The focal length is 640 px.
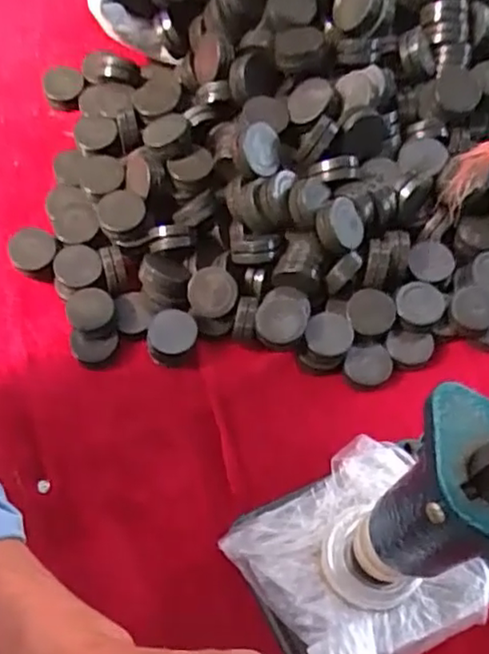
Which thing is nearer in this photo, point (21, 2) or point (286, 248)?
point (286, 248)

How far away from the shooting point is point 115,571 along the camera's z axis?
39.4 cm

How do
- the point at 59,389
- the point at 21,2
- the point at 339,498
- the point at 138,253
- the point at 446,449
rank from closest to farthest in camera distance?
the point at 446,449 < the point at 339,498 < the point at 59,389 < the point at 138,253 < the point at 21,2

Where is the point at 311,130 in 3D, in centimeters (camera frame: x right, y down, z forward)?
(4.4, -12.5, 47.9)

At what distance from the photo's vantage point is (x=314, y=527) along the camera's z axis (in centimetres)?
37.1

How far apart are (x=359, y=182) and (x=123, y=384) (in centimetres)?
20.8

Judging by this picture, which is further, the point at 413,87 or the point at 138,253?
the point at 413,87

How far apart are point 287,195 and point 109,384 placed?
17.1 centimetres

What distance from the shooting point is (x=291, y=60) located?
49.6 cm

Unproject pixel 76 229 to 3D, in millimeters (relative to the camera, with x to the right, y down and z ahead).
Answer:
(-121, -64, 478)

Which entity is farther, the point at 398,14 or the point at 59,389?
the point at 398,14

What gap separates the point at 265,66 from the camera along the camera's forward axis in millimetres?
500

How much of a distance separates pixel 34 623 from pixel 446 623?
238mm

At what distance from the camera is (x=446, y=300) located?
18.88 inches

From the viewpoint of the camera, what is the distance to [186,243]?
461mm

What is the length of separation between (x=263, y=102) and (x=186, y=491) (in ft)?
0.912

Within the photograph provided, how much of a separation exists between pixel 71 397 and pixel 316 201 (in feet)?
0.695

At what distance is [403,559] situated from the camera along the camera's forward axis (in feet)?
0.893

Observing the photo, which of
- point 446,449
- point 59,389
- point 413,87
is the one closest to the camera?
point 446,449

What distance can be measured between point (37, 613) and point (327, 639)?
0.167 meters

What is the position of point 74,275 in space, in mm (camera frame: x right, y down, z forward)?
(-119, -31, 457)

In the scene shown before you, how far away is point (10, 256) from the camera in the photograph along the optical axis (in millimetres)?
477

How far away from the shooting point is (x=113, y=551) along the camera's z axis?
0.396 m
